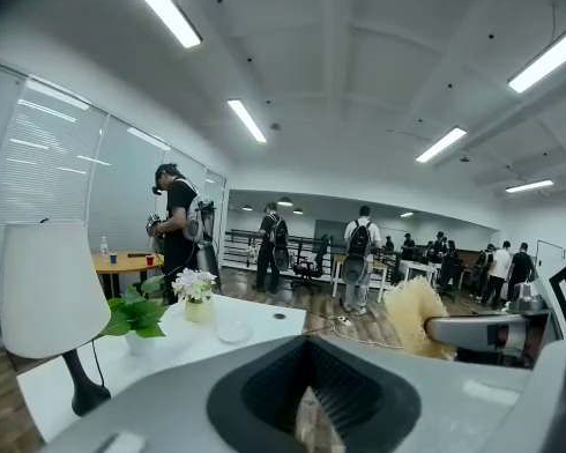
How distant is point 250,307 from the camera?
77.5 cm

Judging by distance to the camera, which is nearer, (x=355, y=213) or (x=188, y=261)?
(x=188, y=261)

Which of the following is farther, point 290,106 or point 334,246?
point 334,246

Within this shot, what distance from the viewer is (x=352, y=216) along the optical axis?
4.446 meters

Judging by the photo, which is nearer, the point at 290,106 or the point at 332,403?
the point at 332,403

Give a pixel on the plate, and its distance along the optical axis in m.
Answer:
(236,332), 0.546 m

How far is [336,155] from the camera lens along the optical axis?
389.9 cm

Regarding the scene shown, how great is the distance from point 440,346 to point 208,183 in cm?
414.2

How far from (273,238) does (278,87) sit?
107.27 inches

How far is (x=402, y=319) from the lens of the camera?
136 mm

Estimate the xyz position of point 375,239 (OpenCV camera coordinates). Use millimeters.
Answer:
(1346, 172, 2308)

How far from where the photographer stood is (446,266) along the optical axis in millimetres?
3112

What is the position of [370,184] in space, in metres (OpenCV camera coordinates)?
(2.016, -1.037, 3.776)

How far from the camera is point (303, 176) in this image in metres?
4.099

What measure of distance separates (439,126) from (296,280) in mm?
4321

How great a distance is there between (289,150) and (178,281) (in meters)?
4.117

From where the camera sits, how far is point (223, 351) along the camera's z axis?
434 millimetres

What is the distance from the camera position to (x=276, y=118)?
11.815ft
